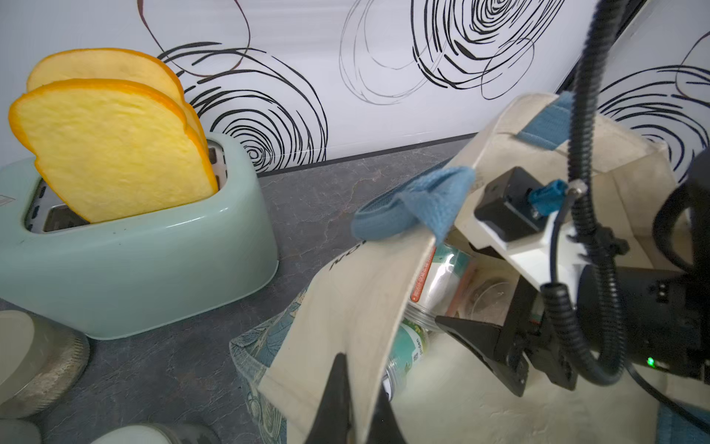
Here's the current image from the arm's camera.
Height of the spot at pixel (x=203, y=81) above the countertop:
6 inches
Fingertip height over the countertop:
9 inches
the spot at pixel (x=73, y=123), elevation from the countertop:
9 inches
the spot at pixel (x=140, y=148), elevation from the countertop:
8 inches
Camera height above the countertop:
13 inches
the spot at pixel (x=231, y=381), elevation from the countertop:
0 inches
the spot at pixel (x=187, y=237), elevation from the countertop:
6 inches
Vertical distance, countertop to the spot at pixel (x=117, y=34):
8 inches
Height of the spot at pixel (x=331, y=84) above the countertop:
5 inches
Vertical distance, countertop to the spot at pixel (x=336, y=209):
0 inches
